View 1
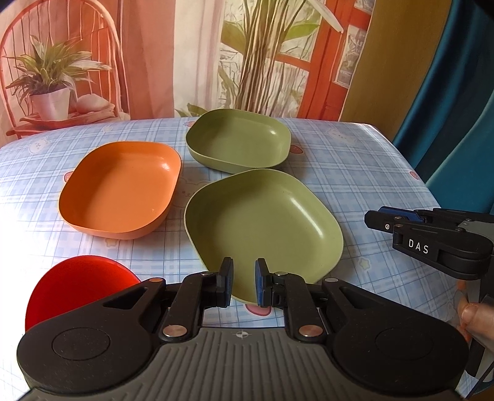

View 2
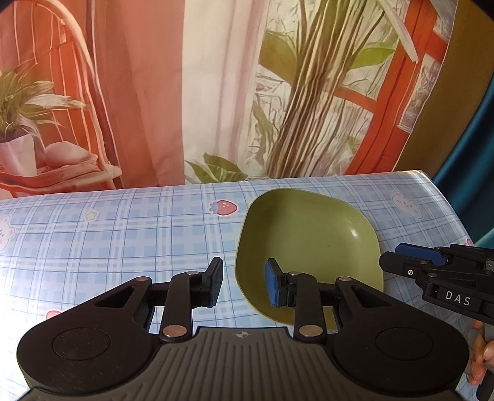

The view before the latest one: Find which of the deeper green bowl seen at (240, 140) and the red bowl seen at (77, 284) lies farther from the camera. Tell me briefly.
The deeper green bowl, by depth.

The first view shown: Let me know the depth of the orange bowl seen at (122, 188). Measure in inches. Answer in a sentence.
The camera is 9.6 inches from the orange bowl seen at (122, 188).

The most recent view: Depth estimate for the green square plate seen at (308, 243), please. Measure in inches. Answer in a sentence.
It's 8.7 inches away.

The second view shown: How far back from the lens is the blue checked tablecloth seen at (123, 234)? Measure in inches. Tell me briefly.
Somewhere near 8.2 inches.

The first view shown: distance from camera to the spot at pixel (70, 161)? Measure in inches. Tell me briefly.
10.7 inches.

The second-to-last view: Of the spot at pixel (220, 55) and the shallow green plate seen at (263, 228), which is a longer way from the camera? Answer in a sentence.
The spot at pixel (220, 55) sits farther back.

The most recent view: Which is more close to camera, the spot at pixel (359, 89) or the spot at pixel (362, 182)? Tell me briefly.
Looks like the spot at pixel (359, 89).

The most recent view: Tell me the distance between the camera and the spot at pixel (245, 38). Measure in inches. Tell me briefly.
Roughly 8.0 inches.

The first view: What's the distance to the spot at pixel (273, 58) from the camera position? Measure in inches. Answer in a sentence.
I'd estimate 14.8 inches.

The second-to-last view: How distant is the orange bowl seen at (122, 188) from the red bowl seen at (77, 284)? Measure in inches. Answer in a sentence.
They're about 5.3 inches apart.

